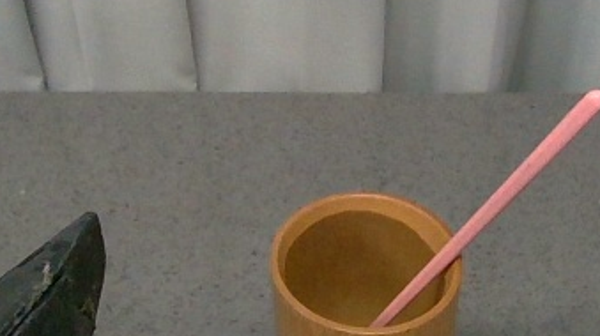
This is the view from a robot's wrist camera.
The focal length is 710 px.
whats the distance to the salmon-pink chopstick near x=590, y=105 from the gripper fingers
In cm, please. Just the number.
12.2
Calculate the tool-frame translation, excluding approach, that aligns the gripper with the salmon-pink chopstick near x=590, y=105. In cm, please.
right by 6.8; down by 3.8
